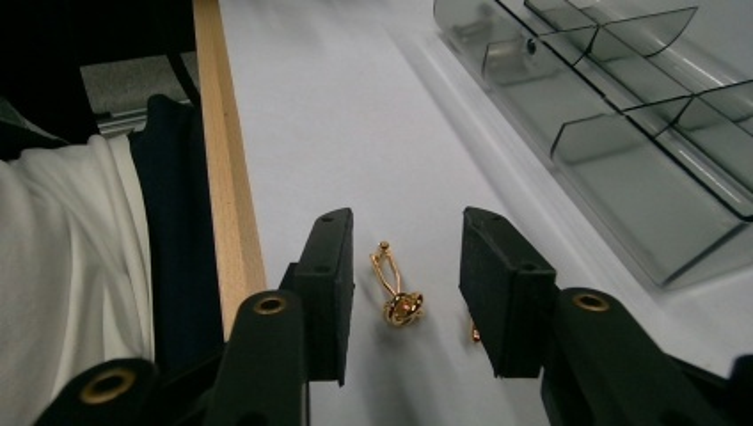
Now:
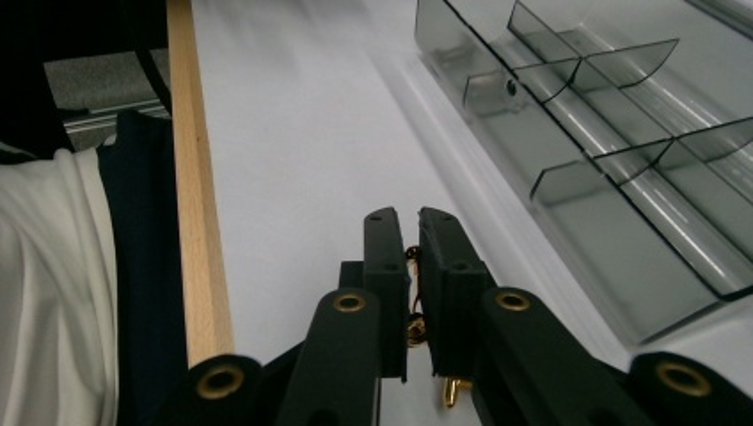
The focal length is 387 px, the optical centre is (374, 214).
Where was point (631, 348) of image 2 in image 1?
[653, 293]
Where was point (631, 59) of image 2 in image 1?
[648, 30]
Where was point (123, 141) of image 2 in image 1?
[153, 123]
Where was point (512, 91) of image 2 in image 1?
[532, 49]
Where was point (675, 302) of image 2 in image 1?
[698, 233]
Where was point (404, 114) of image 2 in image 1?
[424, 86]
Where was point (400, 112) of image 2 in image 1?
[421, 84]
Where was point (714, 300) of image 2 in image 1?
[737, 223]
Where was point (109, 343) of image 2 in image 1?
[143, 310]
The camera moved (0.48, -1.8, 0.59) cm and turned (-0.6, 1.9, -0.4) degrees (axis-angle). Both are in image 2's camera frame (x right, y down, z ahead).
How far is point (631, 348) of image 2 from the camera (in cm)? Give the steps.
In image 1: (653, 293)
Lens distortion: small
Corrected for the turn = (653, 293) rotated by (0.6, -1.9, 0.4) degrees = (633, 289)
Shift in y = 289 − 348 = -59 px
Pixels from centre = 289 − 214 = 75 px
Depth = (focal length × move down − pixels from centre × move ahead) ÷ shift = (387 × (-1.8) − 75 × 0.59) ÷ (-59) = (-696.6 − 44.25) ÷ (-59) = -740.85 ÷ (-59) = 12.6 cm
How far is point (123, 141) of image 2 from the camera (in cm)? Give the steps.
In image 1: (153, 123)
Lens distortion: small
Corrected for the turn = (153, 123) rotated by (0.6, -1.9, 0.4) degrees = (136, 115)
Shift in y = 115 − 141 = -26 px
Pixels from centre = 115 − 214 = -99 px
Depth = (focal length × move down − pixels from centre × move ahead) ÷ shift = (387 × (-1.8) − (-99) × 0.59) ÷ (-26) = (-696.6 − (-58.41)) ÷ (-26) = -638.19 ÷ (-26) = 24.5 cm
